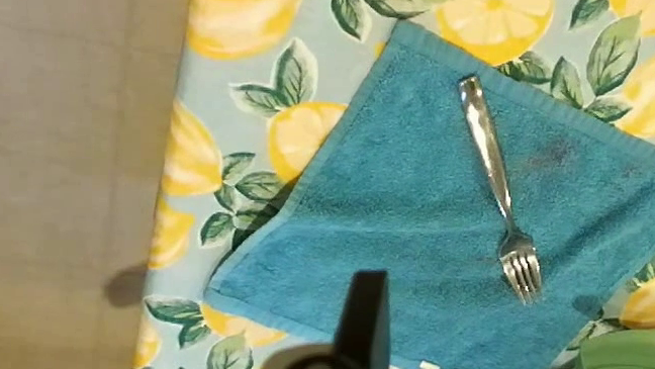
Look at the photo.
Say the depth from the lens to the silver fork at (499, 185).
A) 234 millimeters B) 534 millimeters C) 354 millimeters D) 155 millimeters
B) 534 millimeters

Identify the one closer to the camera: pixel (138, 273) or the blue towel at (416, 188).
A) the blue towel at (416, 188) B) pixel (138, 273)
A) the blue towel at (416, 188)

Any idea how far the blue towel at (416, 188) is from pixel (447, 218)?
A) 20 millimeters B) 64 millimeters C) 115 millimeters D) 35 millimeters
D) 35 millimeters

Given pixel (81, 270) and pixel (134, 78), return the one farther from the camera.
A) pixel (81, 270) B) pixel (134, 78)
A) pixel (81, 270)

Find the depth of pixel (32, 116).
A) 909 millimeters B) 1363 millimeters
B) 1363 millimeters

